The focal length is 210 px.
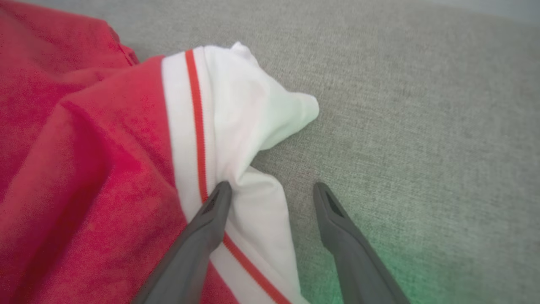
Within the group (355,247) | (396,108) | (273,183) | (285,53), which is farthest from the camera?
(285,53)

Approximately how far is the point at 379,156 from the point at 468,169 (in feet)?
0.139

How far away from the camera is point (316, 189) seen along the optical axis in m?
0.096

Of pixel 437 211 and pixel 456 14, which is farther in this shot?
pixel 456 14

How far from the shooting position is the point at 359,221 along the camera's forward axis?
0.307ft

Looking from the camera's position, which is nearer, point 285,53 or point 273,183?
point 273,183

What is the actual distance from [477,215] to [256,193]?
101mm

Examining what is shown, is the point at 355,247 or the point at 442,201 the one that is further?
the point at 442,201

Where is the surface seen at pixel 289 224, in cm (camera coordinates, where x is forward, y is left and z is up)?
(9.0, -0.9, -3.2)

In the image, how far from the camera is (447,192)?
9.5 cm

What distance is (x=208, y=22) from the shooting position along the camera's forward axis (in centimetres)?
15.8

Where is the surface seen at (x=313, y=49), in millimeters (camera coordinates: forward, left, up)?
(137, -29, 66)

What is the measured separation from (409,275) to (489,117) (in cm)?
9.7

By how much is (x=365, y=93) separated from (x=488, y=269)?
98 mm

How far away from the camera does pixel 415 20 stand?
5.78 inches

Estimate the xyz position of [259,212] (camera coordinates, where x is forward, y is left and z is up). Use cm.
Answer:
(9.0, 0.4, -2.7)

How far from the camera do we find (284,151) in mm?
109

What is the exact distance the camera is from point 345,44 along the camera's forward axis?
0.138 m

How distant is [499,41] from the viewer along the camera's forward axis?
135 mm

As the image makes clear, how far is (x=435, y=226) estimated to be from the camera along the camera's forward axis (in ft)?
0.297

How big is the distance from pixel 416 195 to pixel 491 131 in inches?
2.34

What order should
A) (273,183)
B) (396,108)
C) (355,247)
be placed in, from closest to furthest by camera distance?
(355,247) → (273,183) → (396,108)
